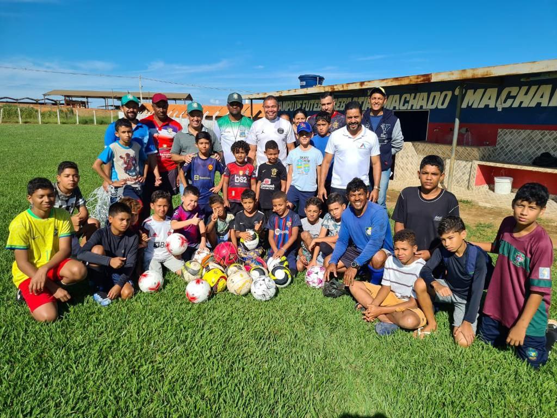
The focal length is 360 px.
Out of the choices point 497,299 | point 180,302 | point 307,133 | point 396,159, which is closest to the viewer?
point 497,299

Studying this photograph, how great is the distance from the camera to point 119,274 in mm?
4480

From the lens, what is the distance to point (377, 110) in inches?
243

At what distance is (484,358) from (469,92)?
9496mm

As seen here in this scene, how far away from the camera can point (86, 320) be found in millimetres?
3848

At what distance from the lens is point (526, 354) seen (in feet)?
10.7

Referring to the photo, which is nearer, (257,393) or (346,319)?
(257,393)

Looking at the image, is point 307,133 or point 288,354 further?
point 307,133

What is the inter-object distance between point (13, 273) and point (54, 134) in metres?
29.2

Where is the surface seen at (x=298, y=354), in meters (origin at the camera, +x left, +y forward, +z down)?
(-0.19, 3.39, 1.36)

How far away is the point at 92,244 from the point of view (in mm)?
4371

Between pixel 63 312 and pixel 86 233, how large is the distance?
1.52 m

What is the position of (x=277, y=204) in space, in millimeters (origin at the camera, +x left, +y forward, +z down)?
(20, 5324, -68)

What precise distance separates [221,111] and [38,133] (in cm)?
1553

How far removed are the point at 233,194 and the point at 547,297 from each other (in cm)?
435

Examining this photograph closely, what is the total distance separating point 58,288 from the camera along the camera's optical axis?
13.3ft

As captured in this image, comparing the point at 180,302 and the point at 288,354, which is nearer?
the point at 288,354

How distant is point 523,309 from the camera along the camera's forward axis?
10.7 ft

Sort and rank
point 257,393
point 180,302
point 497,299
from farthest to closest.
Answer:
point 180,302, point 497,299, point 257,393

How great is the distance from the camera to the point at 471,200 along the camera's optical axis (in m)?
10.0

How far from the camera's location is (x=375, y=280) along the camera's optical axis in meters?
4.72

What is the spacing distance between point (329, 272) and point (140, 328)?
2394 mm

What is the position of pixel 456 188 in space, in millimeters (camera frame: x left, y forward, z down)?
(-5247, 10703, -619)
